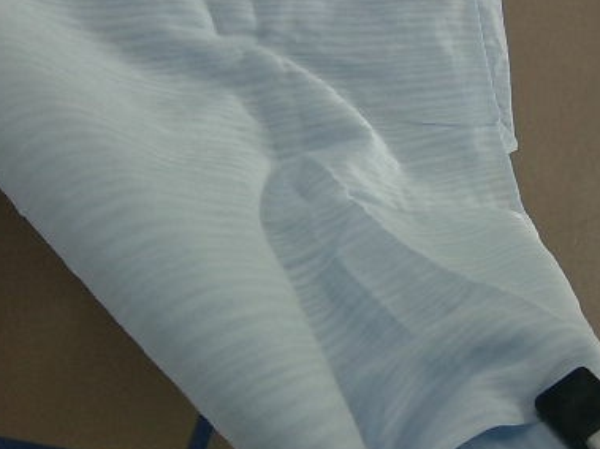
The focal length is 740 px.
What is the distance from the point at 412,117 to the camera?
351 mm

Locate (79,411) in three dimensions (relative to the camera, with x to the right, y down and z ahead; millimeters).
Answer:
(-94, 81, 328)

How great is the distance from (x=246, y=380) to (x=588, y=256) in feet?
1.129

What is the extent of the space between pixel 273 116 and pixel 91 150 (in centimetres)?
10.1

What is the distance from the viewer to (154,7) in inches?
11.72

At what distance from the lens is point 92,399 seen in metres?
0.330

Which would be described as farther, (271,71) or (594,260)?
(594,260)

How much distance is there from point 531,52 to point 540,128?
48 mm

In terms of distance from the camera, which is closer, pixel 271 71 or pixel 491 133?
pixel 271 71

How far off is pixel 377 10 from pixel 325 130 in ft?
0.250

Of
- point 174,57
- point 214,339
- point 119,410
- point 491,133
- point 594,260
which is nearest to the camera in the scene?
point 214,339

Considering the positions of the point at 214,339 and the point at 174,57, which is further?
the point at 174,57

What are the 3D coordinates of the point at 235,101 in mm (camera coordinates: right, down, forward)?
(-27, -51, 306)

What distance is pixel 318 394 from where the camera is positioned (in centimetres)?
20.4

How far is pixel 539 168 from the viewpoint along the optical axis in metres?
0.455

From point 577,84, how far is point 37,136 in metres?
0.362

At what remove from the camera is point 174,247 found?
22.1 centimetres

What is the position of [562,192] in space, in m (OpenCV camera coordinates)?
(0.170, -0.021, 0.465)

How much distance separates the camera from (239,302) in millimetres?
216

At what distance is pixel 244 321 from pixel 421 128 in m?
0.176

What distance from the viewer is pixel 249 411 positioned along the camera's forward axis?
20.0 cm

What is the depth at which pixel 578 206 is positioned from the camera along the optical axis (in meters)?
0.472

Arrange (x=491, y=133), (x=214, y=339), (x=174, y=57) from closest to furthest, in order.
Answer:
(x=214, y=339), (x=174, y=57), (x=491, y=133)
